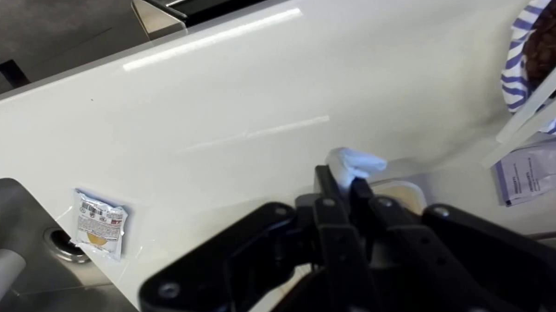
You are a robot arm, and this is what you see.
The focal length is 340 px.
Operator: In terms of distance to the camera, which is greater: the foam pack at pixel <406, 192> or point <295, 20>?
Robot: The foam pack at pixel <406, 192> is further.
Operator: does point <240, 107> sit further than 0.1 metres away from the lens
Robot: Yes.
